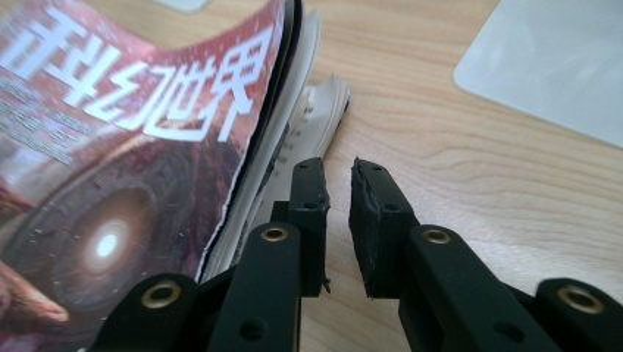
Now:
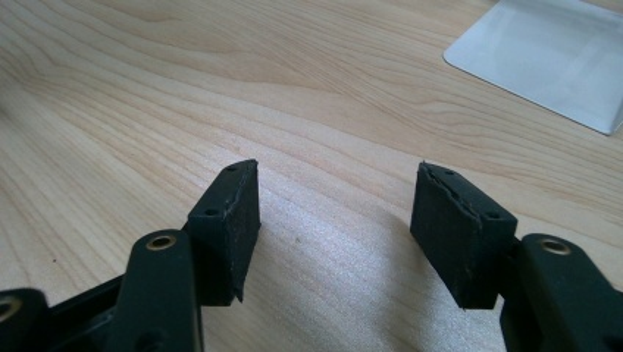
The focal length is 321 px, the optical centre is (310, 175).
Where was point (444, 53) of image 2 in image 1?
[454, 73]
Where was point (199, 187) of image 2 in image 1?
hidden
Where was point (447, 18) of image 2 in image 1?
[455, 15]
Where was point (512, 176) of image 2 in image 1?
[539, 243]
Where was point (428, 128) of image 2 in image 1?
[439, 190]
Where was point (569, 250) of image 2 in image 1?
on the gripper
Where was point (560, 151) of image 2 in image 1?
[599, 197]
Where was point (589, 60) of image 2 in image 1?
out of view
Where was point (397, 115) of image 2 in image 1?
[404, 177]
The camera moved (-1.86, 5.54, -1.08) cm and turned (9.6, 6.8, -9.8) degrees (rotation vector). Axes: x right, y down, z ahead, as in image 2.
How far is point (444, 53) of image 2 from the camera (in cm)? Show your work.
Same point in image 1: (454, 73)
Lens distortion: small
Without the rotation = (454, 73) rotated by (-9.6, -6.8, 9.8) degrees = (416, 153)
Shift in y = 153 - 53 = 100 px
Pixels from centre = 153 - 175 = -22 px
Depth = (focal length * move down - pixels from centre * move ahead) / shift = (321 * 5.54 - (-22) * (-1.08)) / 100 = (1778.34 - 23.76) / 100 = 1754.58 / 100 = 17.5 cm
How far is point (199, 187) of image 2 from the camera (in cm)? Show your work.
Same point in image 1: hidden, so can't triangulate
Depth by eye ~ 11.6 cm
